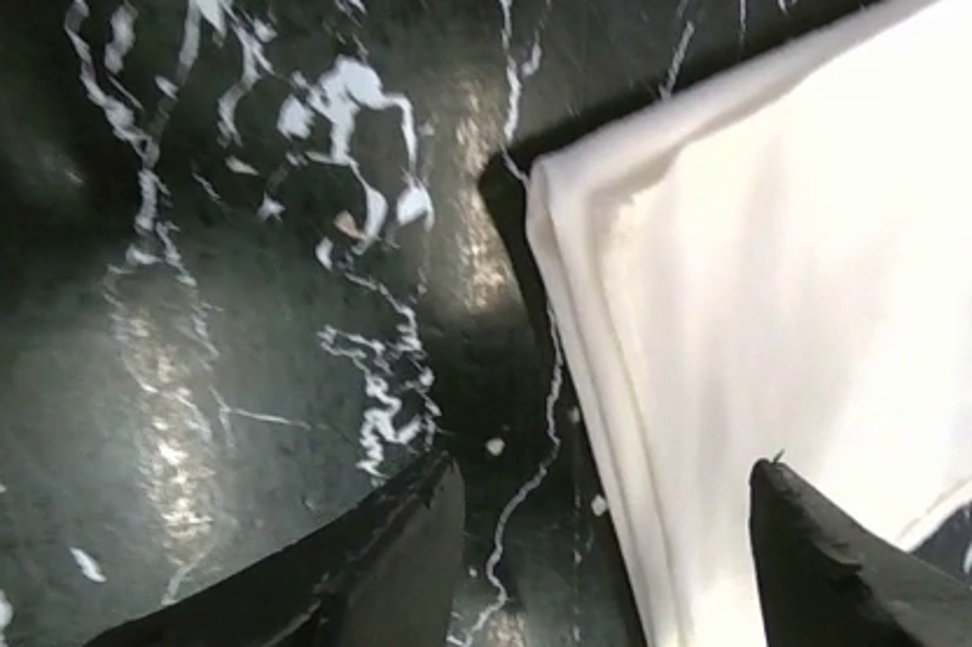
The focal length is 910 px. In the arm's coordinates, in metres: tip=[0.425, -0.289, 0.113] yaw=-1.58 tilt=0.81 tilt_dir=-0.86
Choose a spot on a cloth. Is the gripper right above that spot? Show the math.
Cloth: at (793, 262)
Going straight down, the gripper lands at: (365, 323)
Offset right in the picture ≈ 0.146 m
Offset up in the picture ≈ -0.007 m (as if seen from straight overhead; perspective puts the point's pixel above the landing spot)
Picture right, in the arm's axes = (cos(yaw), sin(yaw)) = (cos(-1.58), sin(-1.58)) = (-0.009, -1.000)
Picture up, in the arm's axes = (-sin(yaw), cos(yaw)) = (1.000, -0.009)
Move = offset right × picture right + offset up × picture up = 0.146 × (-0.009, -1.000) + (-0.007) × (1.000, -0.009) = (-0.008, -0.146) m
Goal = tip + move = (0.425, -0.289) + (-0.008, -0.146) = (0.417, -0.435) m
Distance to move = √((-0.008)² + (-0.146)²) = 0.146 m
Lined up (within 0.02 m)? 0.146 ≥ 0.02, so no
